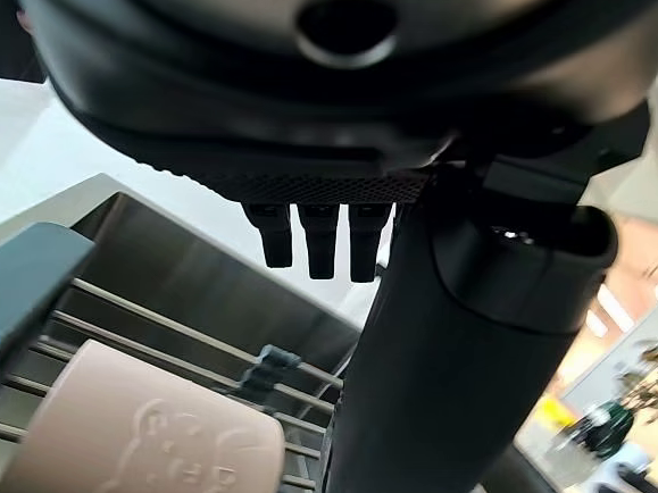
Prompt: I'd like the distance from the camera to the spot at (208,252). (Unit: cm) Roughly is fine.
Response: 46 cm, roughly.

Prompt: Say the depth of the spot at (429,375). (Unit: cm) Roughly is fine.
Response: Close to 7 cm.

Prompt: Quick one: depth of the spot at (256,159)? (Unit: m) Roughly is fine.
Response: I'd say 0.07 m.

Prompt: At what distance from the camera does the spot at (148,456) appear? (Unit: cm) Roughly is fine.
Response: Roughly 12 cm.

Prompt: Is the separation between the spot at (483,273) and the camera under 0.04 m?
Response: No.

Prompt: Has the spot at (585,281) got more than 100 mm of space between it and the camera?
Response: No.

